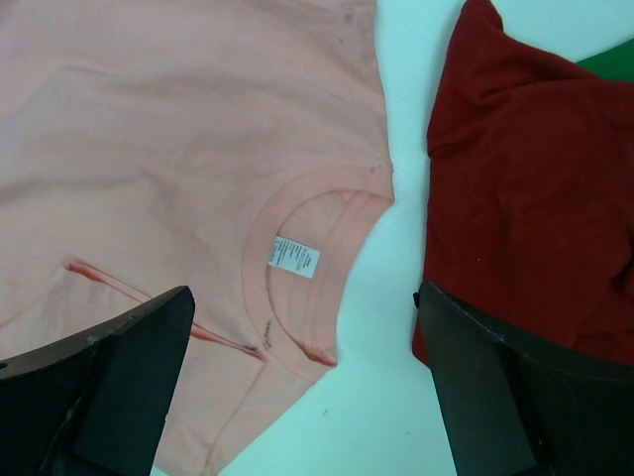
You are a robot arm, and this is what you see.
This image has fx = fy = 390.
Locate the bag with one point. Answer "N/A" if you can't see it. N/A
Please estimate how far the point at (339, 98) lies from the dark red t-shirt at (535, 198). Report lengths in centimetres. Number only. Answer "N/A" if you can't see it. 16.5
